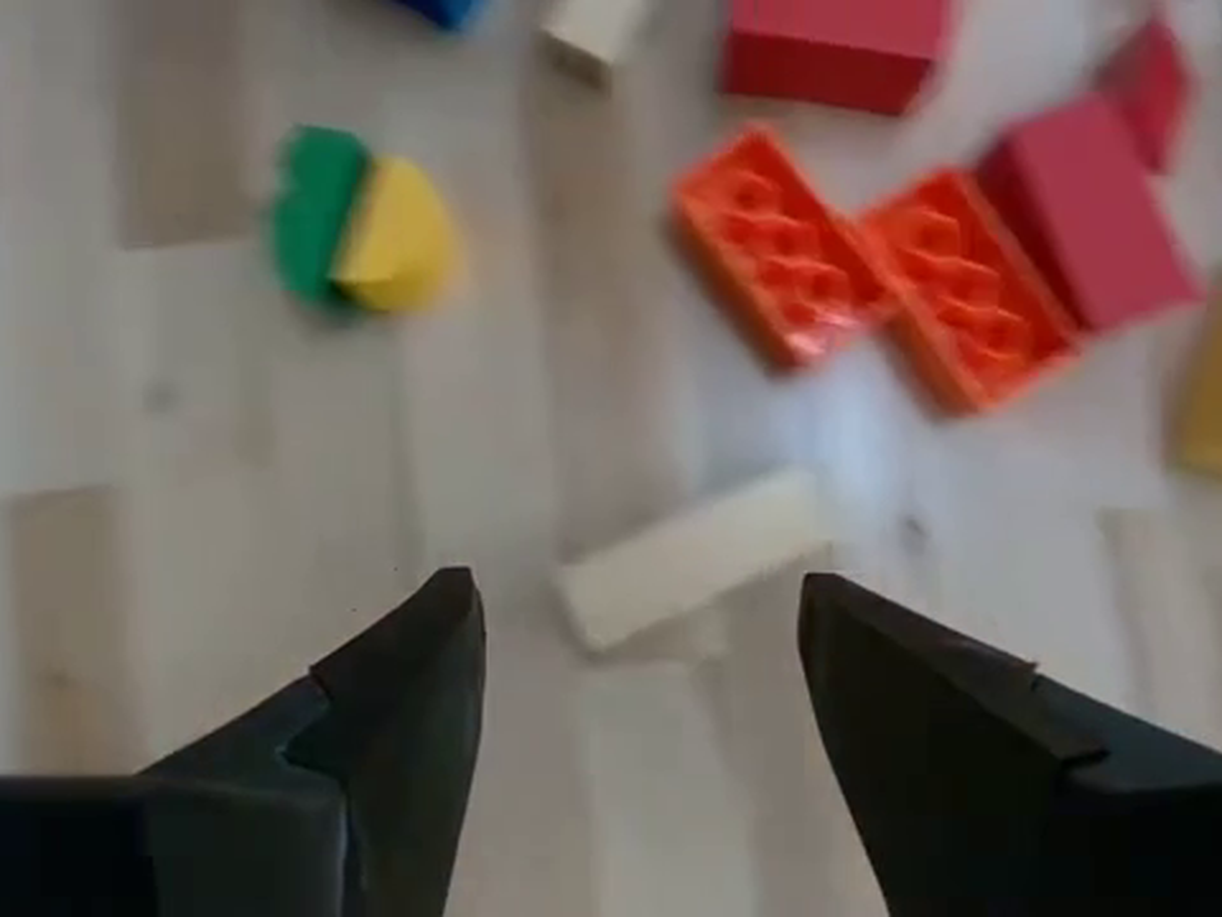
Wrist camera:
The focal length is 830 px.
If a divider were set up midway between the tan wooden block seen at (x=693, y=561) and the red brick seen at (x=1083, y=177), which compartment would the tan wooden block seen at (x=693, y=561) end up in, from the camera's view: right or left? left
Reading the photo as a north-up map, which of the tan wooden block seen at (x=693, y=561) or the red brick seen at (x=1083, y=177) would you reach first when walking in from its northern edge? the red brick
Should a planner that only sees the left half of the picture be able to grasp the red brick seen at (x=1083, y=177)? no
